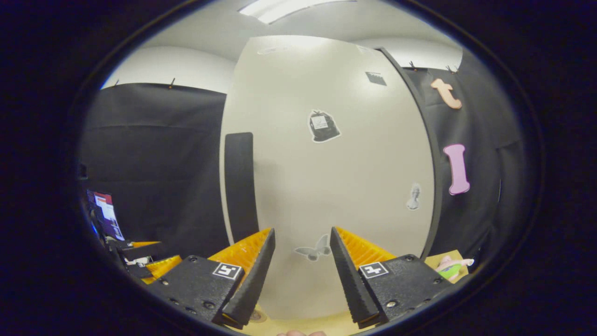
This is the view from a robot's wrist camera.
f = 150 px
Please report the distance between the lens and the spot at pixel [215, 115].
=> About 0.651 metres.
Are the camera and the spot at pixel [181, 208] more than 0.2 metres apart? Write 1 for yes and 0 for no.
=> 1
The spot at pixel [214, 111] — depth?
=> Looks like 0.645 metres.
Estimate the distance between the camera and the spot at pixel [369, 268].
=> I'd say 0.065 metres.
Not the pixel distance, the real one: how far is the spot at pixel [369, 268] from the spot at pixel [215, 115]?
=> Estimated: 0.865 metres.
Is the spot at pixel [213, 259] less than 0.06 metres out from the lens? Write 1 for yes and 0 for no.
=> 0
